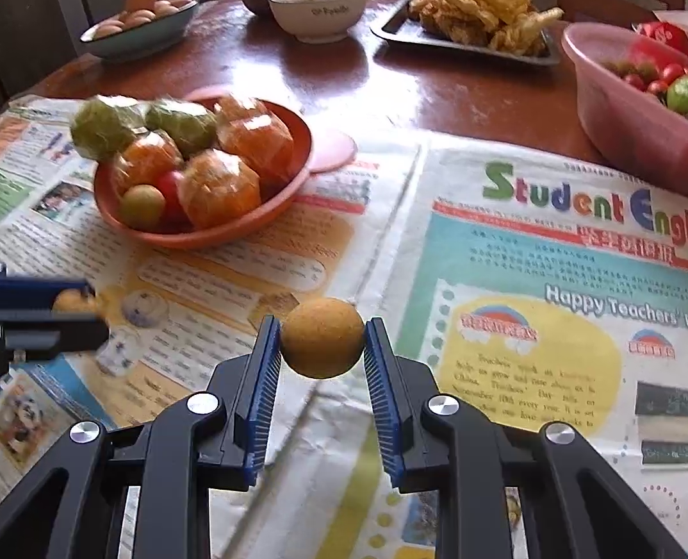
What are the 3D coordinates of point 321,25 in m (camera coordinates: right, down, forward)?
(-0.021, -0.264, 0.351)

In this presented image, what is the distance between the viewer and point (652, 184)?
0.661ft

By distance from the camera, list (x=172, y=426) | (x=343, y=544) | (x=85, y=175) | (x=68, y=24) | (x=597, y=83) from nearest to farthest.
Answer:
1. (x=172, y=426)
2. (x=343, y=544)
3. (x=597, y=83)
4. (x=85, y=175)
5. (x=68, y=24)

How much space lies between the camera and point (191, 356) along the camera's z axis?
16.3cm

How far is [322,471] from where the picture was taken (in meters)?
0.134

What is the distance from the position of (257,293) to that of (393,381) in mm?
104

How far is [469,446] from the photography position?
0.071 m

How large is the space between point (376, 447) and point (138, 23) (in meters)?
0.546

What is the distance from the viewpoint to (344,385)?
15.4 centimetres

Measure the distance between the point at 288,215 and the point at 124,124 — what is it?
116 mm

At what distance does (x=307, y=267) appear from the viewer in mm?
190

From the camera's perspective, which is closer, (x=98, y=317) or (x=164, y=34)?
(x=98, y=317)

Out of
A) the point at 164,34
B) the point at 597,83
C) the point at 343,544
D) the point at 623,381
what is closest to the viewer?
the point at 343,544

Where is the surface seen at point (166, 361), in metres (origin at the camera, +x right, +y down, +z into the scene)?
(-0.079, 0.039, 0.161)

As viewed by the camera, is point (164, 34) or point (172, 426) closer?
point (172, 426)

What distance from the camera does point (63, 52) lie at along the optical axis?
0.655m

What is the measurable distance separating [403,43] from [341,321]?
1.109ft

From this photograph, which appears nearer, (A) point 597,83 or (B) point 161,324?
(B) point 161,324

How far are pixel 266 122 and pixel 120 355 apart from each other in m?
0.145

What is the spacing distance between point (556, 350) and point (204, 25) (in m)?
0.621

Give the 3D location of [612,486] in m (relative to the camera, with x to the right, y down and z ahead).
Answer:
(0.051, 0.041, 0.054)

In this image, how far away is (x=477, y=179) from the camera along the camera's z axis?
221mm

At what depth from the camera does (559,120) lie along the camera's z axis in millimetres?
269
